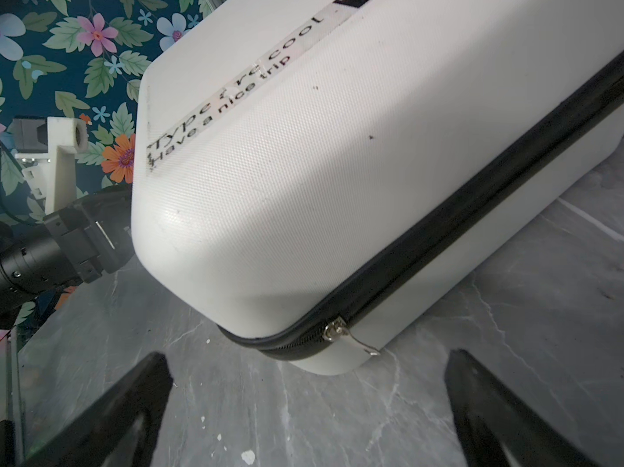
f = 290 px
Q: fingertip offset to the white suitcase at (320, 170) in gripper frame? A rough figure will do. Approximately 8 mm to the right, 44 mm up and 46 mm forward.
